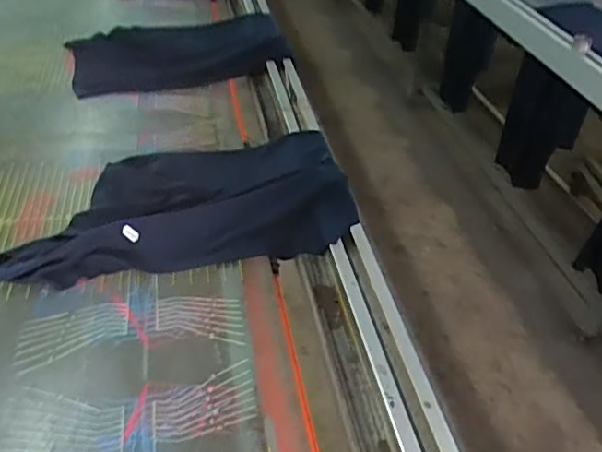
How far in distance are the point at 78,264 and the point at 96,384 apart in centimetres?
16.0

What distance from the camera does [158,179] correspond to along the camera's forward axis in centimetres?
80.1

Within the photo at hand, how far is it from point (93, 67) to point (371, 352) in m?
0.882

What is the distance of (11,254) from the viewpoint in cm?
68.3

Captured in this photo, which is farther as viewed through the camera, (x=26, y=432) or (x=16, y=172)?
(x=16, y=172)

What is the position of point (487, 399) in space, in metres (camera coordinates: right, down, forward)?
(0.477, 0.445, 1.452)

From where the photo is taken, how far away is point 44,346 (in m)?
0.595

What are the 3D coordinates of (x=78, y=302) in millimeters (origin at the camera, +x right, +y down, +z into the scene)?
(-245, 84, 640)

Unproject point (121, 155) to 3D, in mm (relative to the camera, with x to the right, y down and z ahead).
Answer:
(-269, -106, 864)

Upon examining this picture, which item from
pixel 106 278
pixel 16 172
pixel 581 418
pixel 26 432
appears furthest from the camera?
pixel 581 418

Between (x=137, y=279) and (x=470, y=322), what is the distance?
1.217m

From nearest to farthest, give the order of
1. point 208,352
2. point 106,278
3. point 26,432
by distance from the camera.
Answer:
1. point 26,432
2. point 208,352
3. point 106,278

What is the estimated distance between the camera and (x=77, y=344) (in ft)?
1.968

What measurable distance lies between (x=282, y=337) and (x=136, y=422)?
0.170 meters

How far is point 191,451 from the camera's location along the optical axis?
20.23 inches

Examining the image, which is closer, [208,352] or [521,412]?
[208,352]

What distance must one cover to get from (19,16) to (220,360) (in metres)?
1.162

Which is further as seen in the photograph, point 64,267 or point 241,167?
point 241,167

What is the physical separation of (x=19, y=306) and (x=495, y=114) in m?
1.787

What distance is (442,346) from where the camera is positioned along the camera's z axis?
155.1 centimetres

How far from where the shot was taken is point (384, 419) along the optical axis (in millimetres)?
548

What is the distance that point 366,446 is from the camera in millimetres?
528

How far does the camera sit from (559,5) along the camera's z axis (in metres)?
1.619
